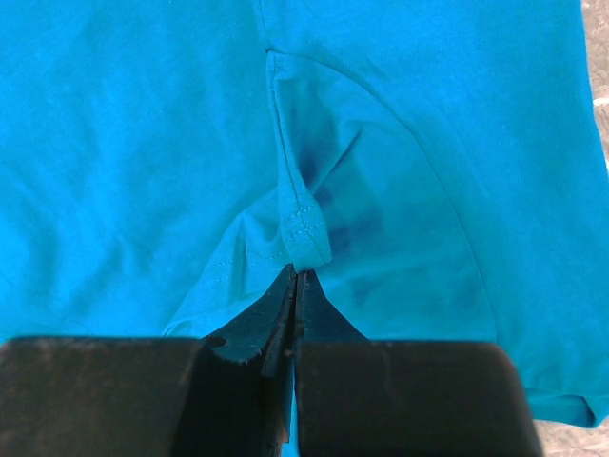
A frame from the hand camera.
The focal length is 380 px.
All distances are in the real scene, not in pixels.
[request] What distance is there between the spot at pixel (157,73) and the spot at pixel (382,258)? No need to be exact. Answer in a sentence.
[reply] In the real scene, the spot at pixel (157,73) and the spot at pixel (382,258) are separated by 126 mm, point to point.
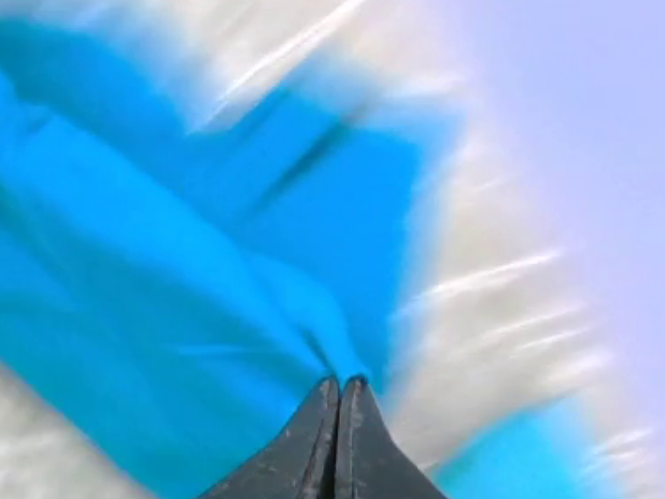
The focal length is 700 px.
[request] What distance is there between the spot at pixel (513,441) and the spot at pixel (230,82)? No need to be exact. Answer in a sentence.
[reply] In the real scene, the spot at pixel (513,441) and the spot at pixel (230,82) are separated by 310 mm, point to point.
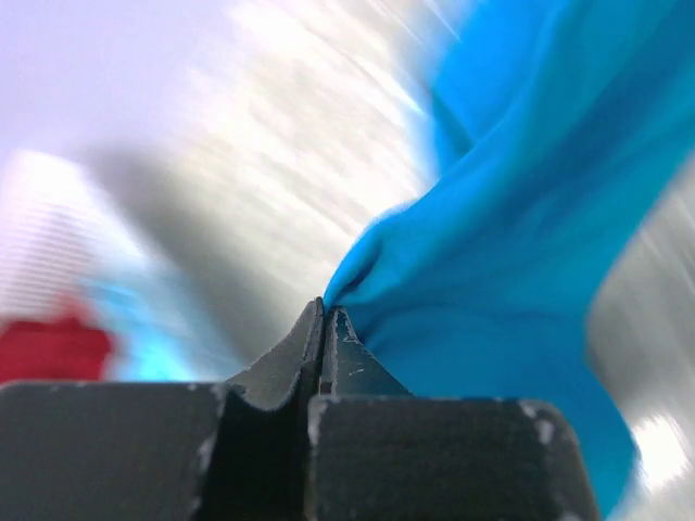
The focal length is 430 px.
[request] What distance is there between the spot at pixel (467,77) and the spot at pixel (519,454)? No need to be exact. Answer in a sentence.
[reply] In the real scene, the spot at pixel (467,77) and the spot at pixel (519,454) are separated by 337 mm, point to point.
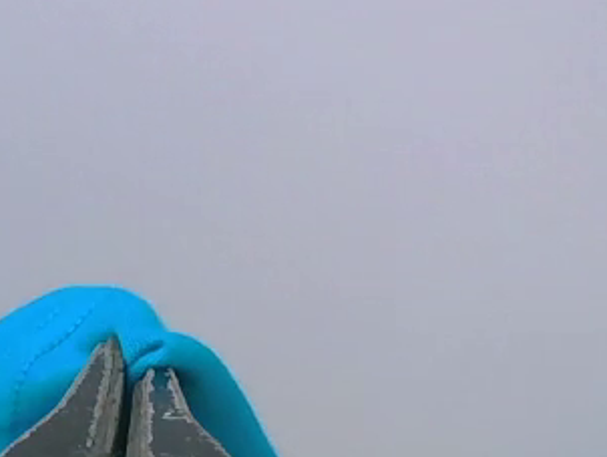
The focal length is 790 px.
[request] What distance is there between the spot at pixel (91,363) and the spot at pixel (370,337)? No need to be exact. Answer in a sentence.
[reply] In the real scene, the spot at pixel (91,363) and the spot at pixel (370,337) are separated by 446 mm, point to point.
